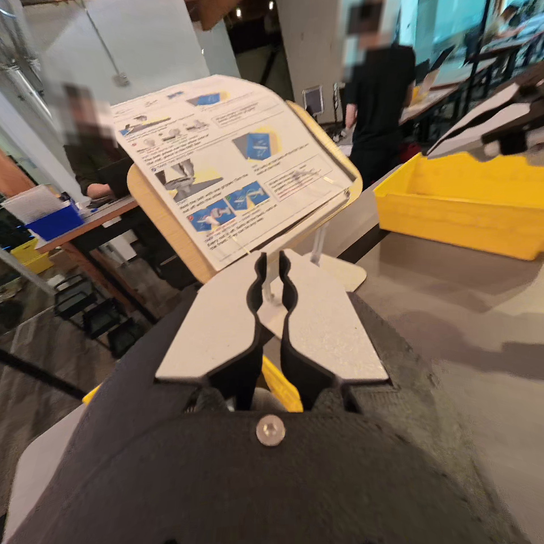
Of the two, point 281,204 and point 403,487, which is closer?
point 403,487

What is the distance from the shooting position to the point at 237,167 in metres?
0.359

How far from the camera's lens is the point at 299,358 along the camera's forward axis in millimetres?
68

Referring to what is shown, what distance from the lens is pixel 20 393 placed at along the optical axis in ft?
6.934

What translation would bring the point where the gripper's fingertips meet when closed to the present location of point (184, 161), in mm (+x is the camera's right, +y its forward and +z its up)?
(-131, 199, 156)

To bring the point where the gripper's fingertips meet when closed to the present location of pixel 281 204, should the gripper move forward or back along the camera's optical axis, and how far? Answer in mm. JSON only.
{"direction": "forward", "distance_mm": 215}

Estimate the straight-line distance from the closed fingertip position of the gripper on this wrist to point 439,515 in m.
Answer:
0.120

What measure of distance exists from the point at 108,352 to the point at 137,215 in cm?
157.6

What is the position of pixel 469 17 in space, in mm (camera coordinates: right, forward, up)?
(4074, 4698, 5240)

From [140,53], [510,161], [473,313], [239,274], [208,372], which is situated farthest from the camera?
[140,53]

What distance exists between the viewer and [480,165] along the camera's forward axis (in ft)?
1.644

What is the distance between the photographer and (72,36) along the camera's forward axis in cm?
284.4

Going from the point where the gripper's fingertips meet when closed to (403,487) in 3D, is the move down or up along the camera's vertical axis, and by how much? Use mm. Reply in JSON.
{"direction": "down", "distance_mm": 50}

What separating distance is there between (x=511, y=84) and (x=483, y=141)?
0.075m

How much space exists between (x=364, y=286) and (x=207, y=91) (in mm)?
477

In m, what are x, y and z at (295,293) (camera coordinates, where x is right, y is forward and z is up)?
(0.009, 0.094, -0.009)

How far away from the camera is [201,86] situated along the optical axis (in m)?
0.446

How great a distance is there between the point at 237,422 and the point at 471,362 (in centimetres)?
37.7

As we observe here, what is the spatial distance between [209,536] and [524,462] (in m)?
0.351

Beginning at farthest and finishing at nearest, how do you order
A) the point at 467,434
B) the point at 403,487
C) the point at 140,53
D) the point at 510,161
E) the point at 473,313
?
the point at 140,53 > the point at 510,161 > the point at 473,313 > the point at 467,434 > the point at 403,487

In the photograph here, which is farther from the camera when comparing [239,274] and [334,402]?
[239,274]

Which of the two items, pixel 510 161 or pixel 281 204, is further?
pixel 510 161

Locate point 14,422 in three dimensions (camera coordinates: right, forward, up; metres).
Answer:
(-2.135, 1.889, -1.241)

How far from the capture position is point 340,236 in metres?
0.592

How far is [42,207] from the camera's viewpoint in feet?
3.524

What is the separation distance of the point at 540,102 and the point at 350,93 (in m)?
1.677

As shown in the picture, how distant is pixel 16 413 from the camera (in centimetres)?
195.3
